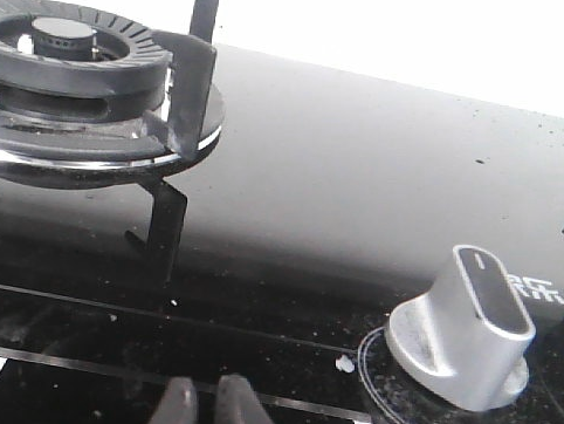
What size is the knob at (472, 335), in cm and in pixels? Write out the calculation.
Real size ≈ 3.7 cm
Edges: (424, 386), (515, 291)
Size in pixels = √((515 - 424)² + (386 - 291)²) = 132 px
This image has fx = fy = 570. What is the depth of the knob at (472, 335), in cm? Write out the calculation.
Depth = focal length · real size / size in pixels = 570 · 3.7 / 132 = 16.0 cm
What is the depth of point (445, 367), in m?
0.17
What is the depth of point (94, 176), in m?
0.26
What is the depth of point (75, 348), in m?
0.18
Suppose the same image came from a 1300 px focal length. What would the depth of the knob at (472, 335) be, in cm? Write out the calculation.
Depth = focal length · real size / size in pixels = 1300 · 3.7 / 132 = 36.4 cm
